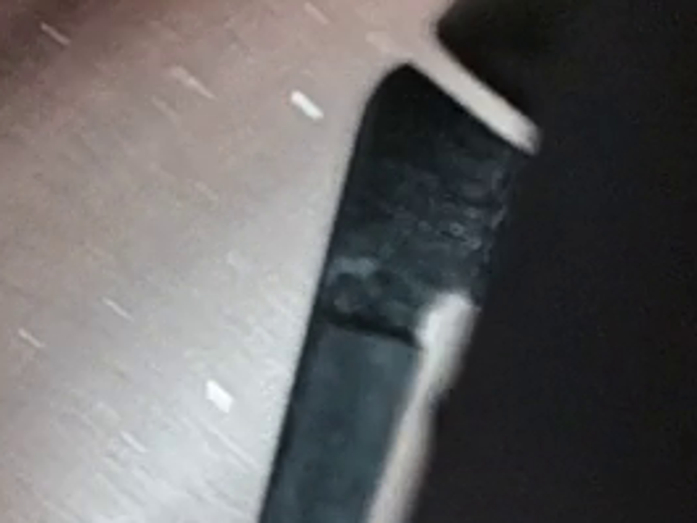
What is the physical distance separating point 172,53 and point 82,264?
0.051m

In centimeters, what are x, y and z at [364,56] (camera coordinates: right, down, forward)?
(0.3, -4.7, 19.8)

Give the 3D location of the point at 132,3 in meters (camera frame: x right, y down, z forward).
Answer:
(-0.045, -0.056, 0.181)

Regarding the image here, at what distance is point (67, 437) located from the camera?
0.204 meters

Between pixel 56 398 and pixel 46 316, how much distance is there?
0.021 meters

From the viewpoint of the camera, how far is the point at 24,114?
0.594 ft

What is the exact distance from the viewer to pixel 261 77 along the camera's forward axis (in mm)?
193

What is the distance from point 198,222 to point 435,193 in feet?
0.411

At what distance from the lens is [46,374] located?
19.8 cm

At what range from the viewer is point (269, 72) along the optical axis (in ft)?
0.633

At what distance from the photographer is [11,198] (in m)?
0.185

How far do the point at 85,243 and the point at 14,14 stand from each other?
5.3cm

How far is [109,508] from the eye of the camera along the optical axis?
212mm

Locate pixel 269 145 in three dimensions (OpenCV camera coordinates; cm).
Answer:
(-1.8, -2.6, 19.8)

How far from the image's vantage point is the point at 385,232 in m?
0.081

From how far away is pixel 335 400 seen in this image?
8.2 centimetres
